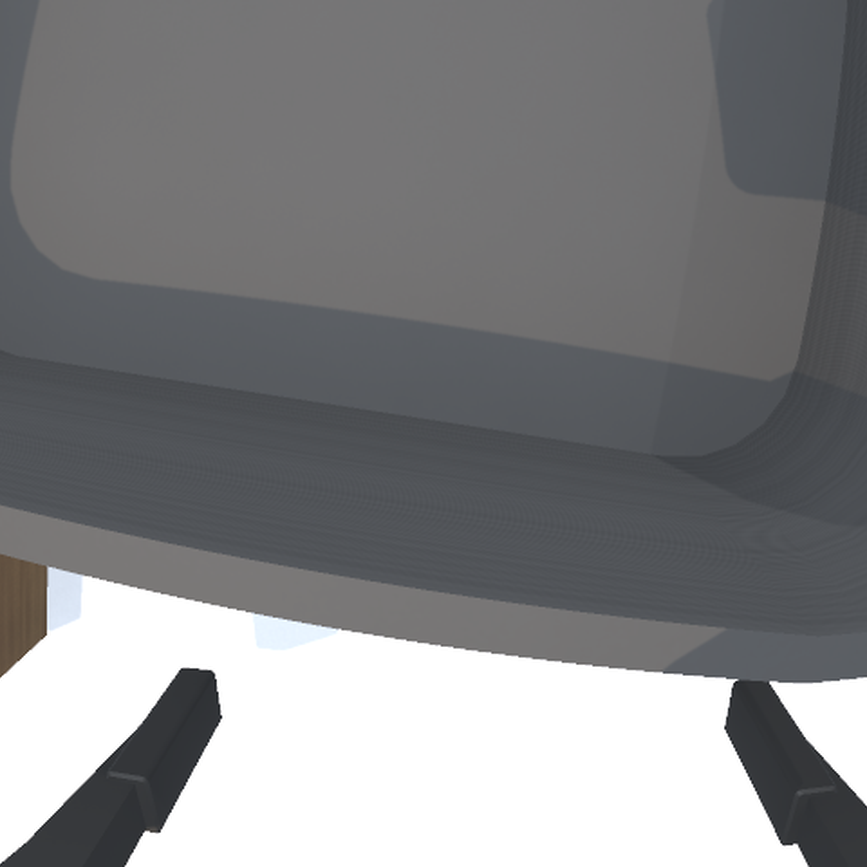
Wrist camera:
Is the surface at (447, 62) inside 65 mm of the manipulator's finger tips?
No.

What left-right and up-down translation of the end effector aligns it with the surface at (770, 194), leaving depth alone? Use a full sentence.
You point straight at the surface at (770, 194) after moving 53 mm to the right and 89 mm up.

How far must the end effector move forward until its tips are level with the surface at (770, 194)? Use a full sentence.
The approach-axis offset between the TCP and the surface at (770, 194) is 18 mm.

